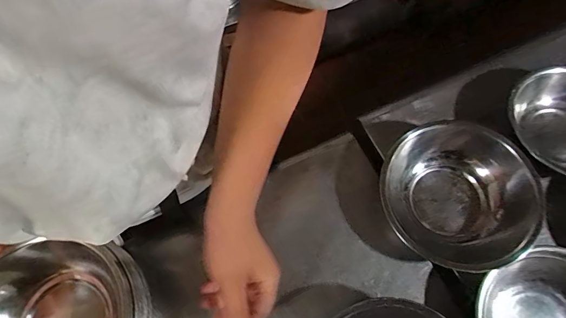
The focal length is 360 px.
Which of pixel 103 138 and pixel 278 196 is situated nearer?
pixel 103 138

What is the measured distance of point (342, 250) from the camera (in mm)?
478

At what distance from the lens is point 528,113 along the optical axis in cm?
56.2

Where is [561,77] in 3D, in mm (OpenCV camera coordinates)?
(418, -122, 542)

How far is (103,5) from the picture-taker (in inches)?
6.47

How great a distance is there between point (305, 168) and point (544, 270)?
329mm

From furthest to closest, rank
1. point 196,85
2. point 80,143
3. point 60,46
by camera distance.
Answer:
1. point 196,85
2. point 80,143
3. point 60,46

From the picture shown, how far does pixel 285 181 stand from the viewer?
1.677 feet

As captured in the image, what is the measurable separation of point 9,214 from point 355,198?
384 mm

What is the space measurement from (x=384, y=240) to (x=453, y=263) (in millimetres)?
86

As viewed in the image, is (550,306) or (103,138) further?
(550,306)

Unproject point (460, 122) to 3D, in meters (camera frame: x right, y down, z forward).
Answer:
(0.249, -0.051, 0.505)

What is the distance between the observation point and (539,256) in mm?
453

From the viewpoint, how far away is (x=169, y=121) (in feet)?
1.005

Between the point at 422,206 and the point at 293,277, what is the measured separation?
206 mm

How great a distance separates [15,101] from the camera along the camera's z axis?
0.192 metres

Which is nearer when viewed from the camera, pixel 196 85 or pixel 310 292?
pixel 196 85

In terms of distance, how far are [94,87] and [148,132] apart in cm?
7.1

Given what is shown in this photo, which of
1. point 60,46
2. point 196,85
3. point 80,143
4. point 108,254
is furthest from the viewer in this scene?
point 108,254

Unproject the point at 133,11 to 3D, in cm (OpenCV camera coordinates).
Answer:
(-7.2, -7.1, 17.3)

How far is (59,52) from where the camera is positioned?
7.48 inches

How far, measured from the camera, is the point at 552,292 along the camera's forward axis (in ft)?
1.503

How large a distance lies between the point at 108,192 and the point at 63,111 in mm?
80
